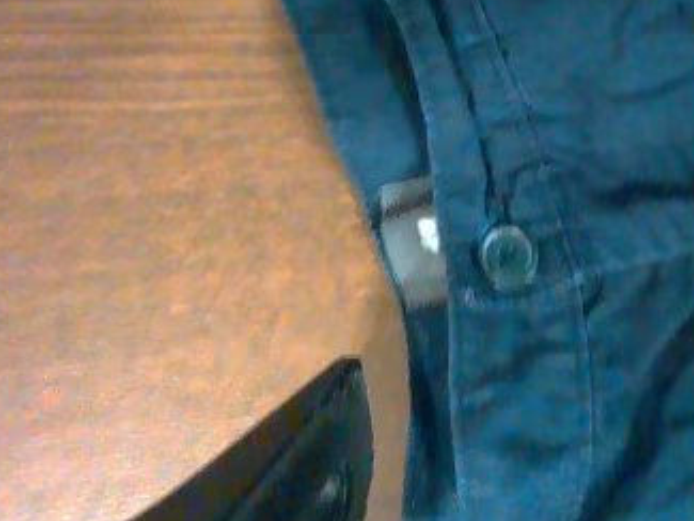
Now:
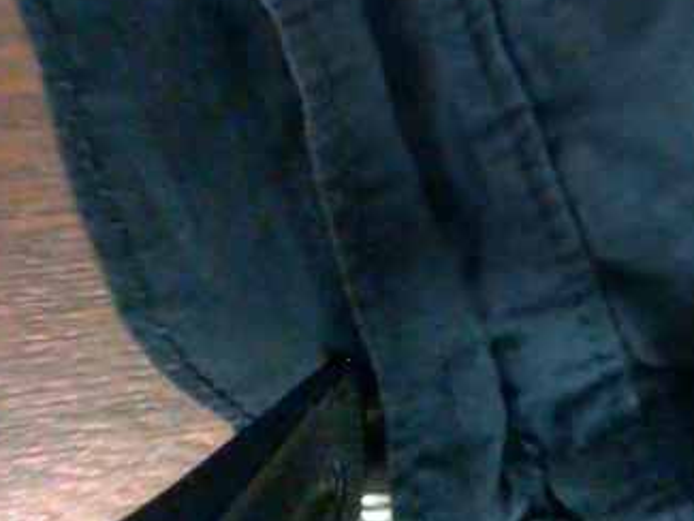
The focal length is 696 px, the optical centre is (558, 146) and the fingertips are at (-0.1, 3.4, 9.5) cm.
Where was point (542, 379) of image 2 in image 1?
[501, 161]
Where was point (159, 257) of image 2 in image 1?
[350, 119]
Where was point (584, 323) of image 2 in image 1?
[520, 135]
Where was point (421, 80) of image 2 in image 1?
[450, 25]
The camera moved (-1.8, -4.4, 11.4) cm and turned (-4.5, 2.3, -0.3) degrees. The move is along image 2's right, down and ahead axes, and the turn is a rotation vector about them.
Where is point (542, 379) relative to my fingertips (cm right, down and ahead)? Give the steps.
Same point in image 1: (501, 161)
Lens distortion: small
Without the rotation = (501, 161) rotated by (4.5, -2.3, 0.3) degrees = (473, 106)
Parallax in y = 106 − 379 = -273 px
Pixels from centre = 106 − 146 = -40 px
Depth = (focal length × move down − pixels from centre × move ahead) / parallax = (696 × (-4.4) − (-40) × 11.4) / (-273) = (-3062.4 − (-456)) / (-273) = -2606.4 / (-273) = 9.5 cm
Right of the camera = (x − centre x) × depth / focal length = (542 − 558) × 9.5 / 696 = -0.2 cm
Down from the camera = (y − centre y) × depth / focal length = (379 − 146) × 9.5 / 696 = 3.2 cm
From the fingertips = (right, down, depth) − fingertips = (-0.2, 3.2, 9.5) − (-0.1, 3.4, 9.5) = (-0.1, -0.2, 0.0) cm
If I closed now, would that point be between the fingertips? yes
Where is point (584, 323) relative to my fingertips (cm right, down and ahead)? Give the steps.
Same point in image 1: (520, 135)
Lens distortion: small
Without the rotation = (520, 135) rotated by (4.5, -2.3, 0.3) degrees = (492, 80)
Parallax in y = 80 − 323 = -243 px
Pixels from centre = 80 − 146 = -66 px
Depth = (focal length × move down − pixels from centre × move ahead) / parallax = (696 × (-4.4) − (-66) × 11.4) / (-243) = (-3062.4 − (-752.4)) / (-243) = -2310 / (-243) = 9.5 cm
Right of the camera = (x − centre x) × depth / focal length = (584 − 558) × 9.5 / 696 = 0.4 cm
Down from the camera = (y − centre y) × depth / focal length = (323 − 146) × 9.5 / 696 = 2.4 cm
From the fingertips = (right, down, depth) − fingertips = (0.4, 2.4, 9.5) − (-0.1, 3.4, 9.5) = (0.5, -1.0, 0.0) cm
If I closed now, would that point be between the fingertips? yes
